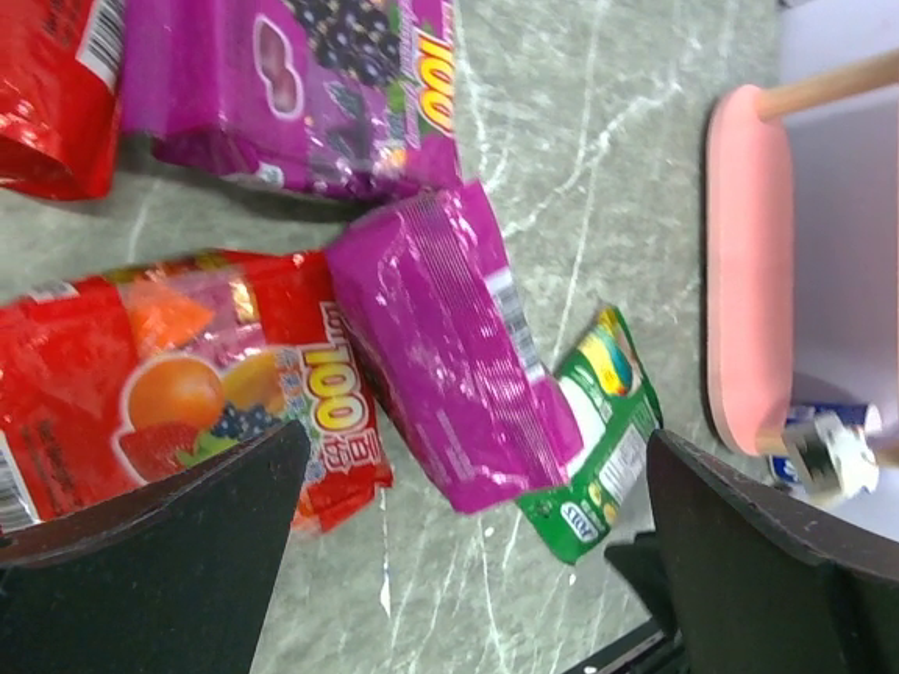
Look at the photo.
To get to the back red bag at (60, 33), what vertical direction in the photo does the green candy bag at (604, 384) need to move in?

up

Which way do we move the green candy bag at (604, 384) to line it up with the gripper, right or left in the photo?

left

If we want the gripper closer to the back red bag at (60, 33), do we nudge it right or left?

left

